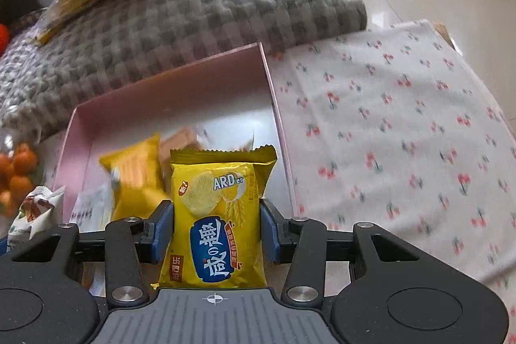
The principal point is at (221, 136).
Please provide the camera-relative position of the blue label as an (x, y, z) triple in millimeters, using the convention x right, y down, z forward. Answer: (-3, 44, 120)
